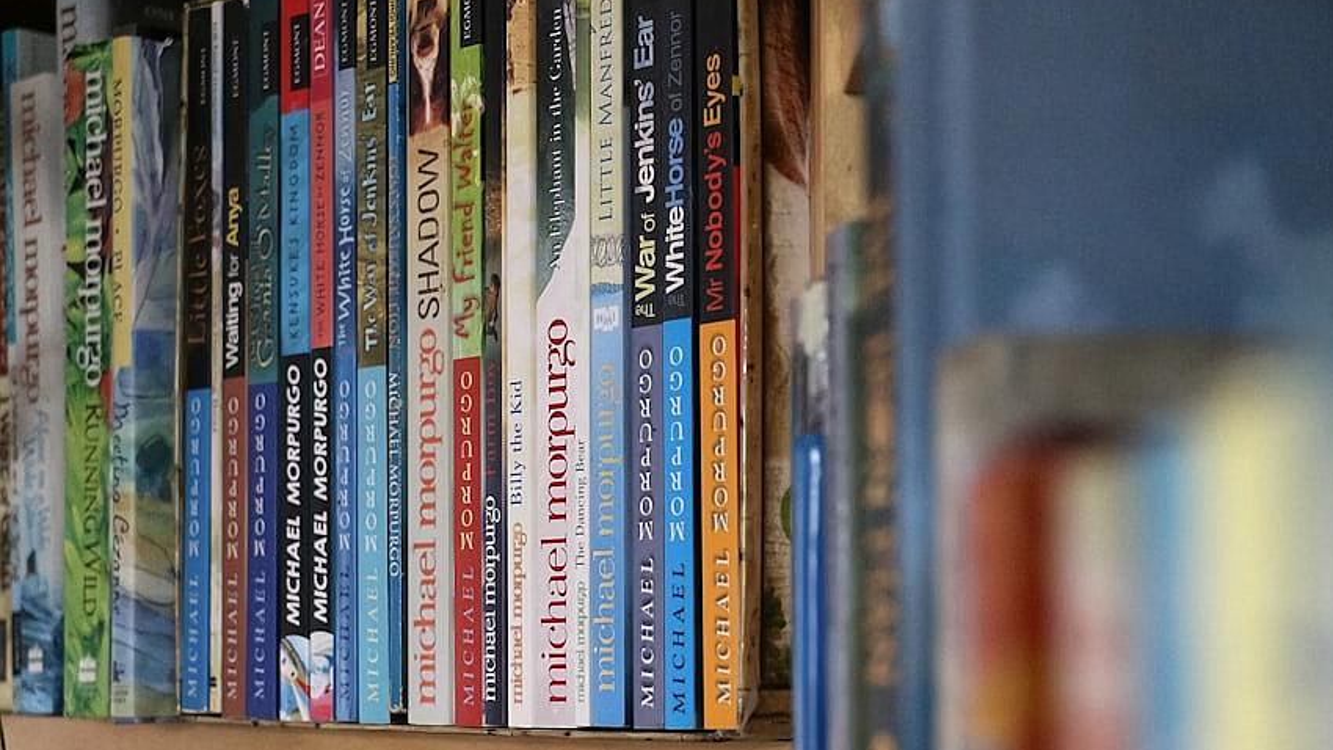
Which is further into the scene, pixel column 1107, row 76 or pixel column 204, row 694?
pixel column 204, row 694
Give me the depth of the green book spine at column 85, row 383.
about 0.808 meters
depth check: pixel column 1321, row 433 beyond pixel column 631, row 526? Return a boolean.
false
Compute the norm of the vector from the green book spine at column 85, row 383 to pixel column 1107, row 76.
about 0.501 meters
